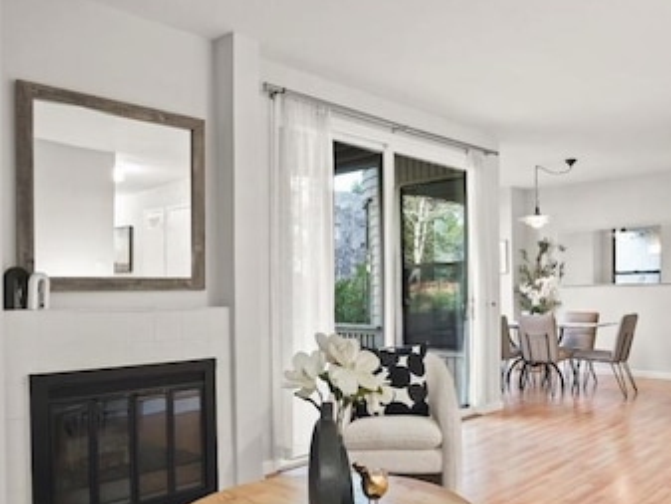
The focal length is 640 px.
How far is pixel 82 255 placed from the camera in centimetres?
336

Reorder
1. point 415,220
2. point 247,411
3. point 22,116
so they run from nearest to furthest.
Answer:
point 22,116 < point 247,411 < point 415,220

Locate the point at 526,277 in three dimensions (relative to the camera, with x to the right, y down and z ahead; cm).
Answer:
(271, 38, 880)

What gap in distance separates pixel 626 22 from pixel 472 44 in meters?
0.89

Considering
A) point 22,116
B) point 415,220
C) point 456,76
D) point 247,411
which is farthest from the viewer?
point 415,220

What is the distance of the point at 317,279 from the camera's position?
4371mm

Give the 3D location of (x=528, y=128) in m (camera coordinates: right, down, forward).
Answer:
(1.85, -1.16, 6.03)

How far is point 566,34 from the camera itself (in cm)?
384

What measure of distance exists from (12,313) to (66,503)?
93cm

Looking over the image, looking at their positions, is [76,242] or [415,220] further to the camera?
[415,220]

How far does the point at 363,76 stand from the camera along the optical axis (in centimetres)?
462

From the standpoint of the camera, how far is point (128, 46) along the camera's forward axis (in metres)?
3.65

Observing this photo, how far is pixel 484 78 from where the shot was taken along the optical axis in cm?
464

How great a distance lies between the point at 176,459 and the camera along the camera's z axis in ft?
11.3

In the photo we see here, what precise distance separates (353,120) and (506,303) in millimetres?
5170

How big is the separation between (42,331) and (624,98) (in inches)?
176

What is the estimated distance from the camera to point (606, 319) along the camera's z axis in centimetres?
854

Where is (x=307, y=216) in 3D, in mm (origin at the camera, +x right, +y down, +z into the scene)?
(-177, -232, 4369)

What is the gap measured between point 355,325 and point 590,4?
2.74m

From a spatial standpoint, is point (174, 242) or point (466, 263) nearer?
point (174, 242)

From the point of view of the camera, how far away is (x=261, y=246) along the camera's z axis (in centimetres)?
409

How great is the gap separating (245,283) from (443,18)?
188 cm

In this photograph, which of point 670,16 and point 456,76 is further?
point 456,76
